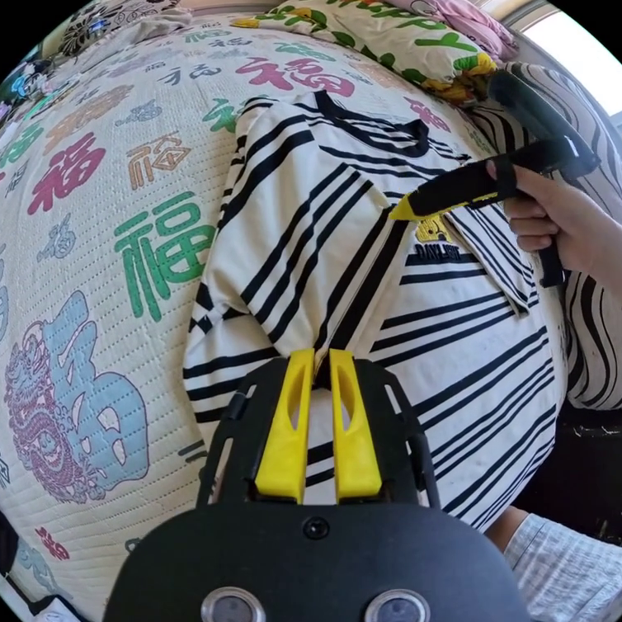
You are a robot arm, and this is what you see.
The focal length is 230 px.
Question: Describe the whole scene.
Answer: A fisheye view looks over a bed with a pale quilted cover printed with colorful Chinese characters, with pillows and bright light at the far side. A striped garment is spread out on it, and a hand at the right holds a black and yellow device against the fabric. A black gripper with yellow jaws reaches in from the bottom.

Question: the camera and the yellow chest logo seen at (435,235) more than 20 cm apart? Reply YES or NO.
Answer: YES.

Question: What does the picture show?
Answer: A striped shirt lies on a bed while a person holds a black and yellow tool over it, with a black gripper with yellow jaws in the foreground.

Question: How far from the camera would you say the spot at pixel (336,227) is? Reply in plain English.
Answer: 24 cm, roughly.

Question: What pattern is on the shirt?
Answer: The shirt has black stripes on a white background.

